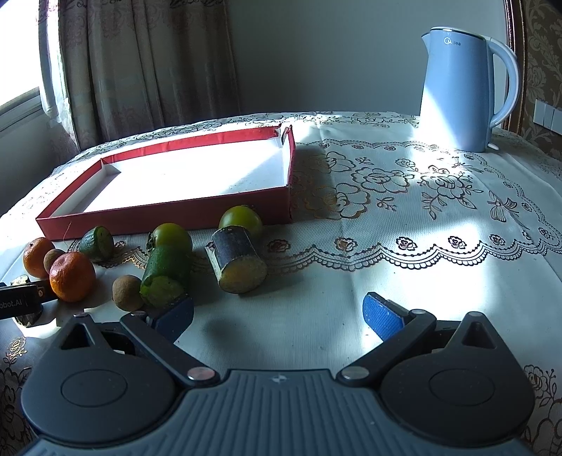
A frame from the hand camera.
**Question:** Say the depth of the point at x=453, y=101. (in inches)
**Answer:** 13.7

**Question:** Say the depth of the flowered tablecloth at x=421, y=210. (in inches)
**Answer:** 9.2

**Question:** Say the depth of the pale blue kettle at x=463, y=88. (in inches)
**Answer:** 12.7

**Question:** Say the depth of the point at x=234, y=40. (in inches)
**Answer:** 41.5

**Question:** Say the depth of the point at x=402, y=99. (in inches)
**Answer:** 38.3

